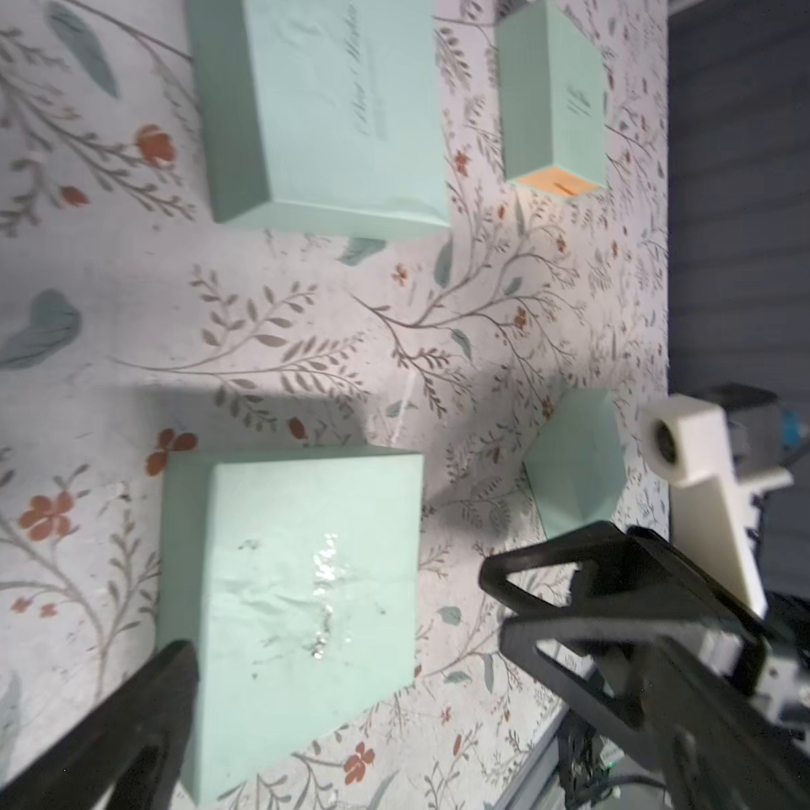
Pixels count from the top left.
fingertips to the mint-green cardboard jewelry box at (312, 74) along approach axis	5in
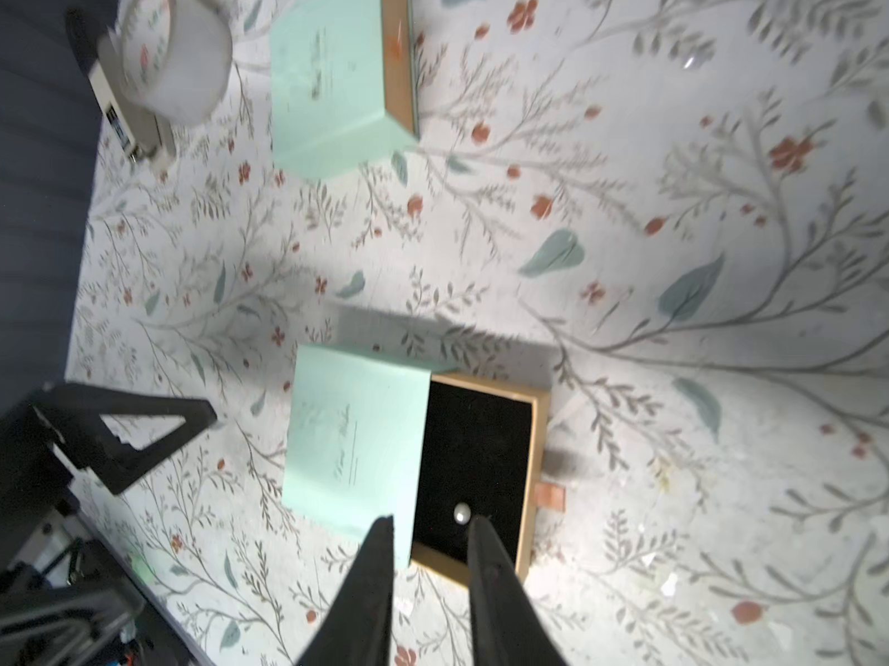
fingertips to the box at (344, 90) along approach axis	7in
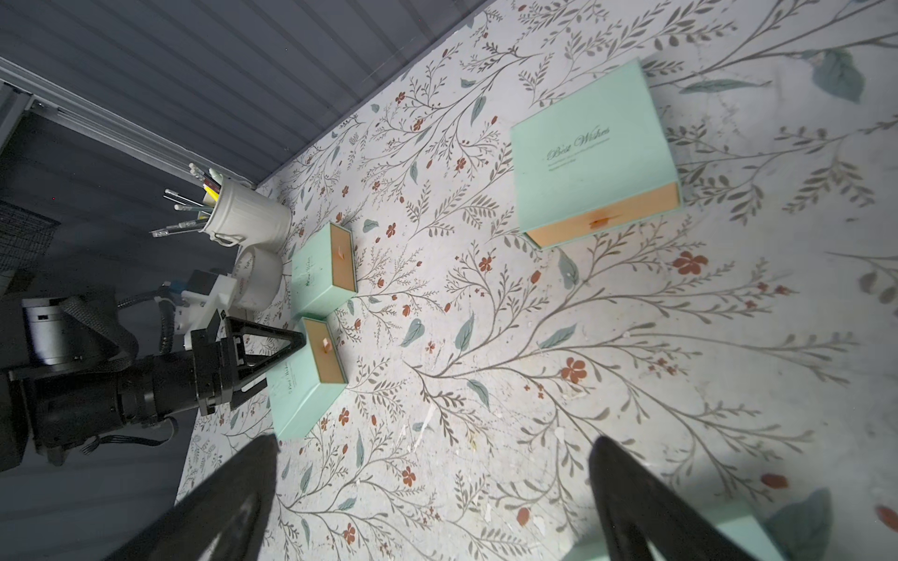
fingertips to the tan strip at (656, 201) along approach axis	5in
